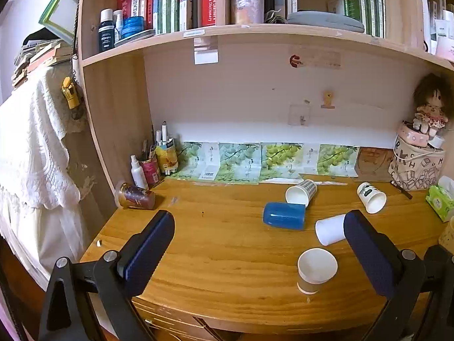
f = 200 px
The breadth of the blue plastic cup @ (279, 215) is about 0.06 meters.
The panda-print cup @ (372, 198) has a depth from the camera of 0.51 meters.
